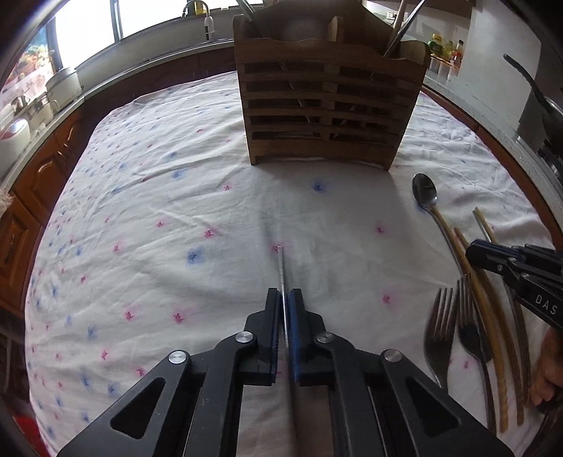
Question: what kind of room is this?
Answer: a kitchen

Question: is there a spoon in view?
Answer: yes, there's a spoon lying on the right side.

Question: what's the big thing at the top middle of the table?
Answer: it's a brown wooden slatted holder with some utensils sticking out of it.

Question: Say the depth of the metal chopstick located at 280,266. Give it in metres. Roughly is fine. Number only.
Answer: 0.14

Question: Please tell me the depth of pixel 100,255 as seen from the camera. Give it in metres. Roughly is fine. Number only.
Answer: 0.14

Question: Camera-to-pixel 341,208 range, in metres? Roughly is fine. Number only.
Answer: 0.16

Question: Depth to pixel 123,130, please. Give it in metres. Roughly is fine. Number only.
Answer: 0.26

